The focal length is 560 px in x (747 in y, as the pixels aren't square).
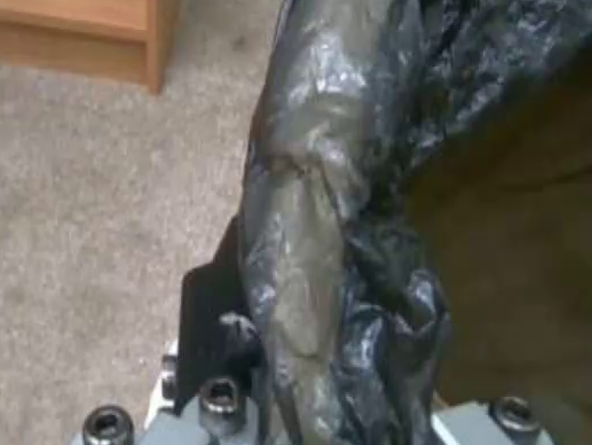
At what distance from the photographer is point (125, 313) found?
0.478 metres

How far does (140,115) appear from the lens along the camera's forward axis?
2.082 ft

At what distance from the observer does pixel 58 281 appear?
1.591ft

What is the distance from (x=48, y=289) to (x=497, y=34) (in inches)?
17.06

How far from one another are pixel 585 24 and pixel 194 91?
0.569 meters

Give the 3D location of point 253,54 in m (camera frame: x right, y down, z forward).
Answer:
(-0.058, -0.165, 0.744)

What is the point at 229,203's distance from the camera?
0.580 m

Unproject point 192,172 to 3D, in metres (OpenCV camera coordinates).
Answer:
(-0.112, -0.040, 0.597)

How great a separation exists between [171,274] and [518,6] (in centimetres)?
41.0

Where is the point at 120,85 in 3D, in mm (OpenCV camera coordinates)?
(-214, -126, 661)

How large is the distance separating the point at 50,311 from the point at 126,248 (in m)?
0.088

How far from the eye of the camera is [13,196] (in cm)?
53.1

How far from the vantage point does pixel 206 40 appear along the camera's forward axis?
2.446 ft

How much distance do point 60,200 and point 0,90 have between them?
16.7 centimetres

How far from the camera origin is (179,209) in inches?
22.15

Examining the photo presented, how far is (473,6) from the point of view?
15.1 centimetres

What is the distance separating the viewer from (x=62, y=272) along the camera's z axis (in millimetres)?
491
